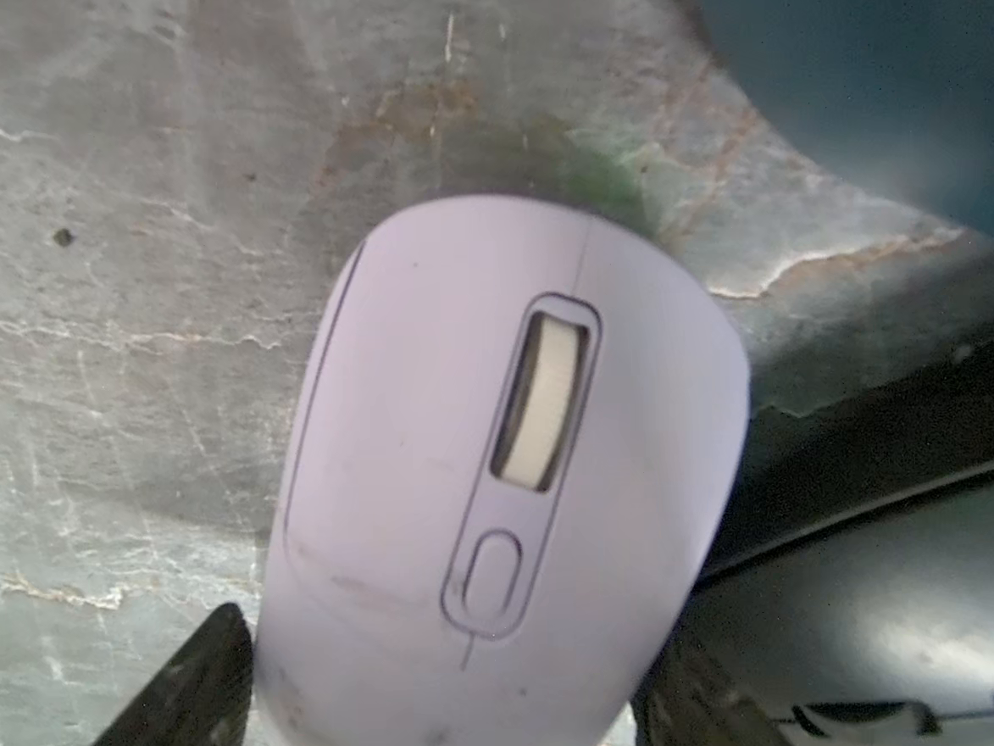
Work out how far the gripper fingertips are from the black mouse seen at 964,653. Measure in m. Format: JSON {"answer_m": 0.072}
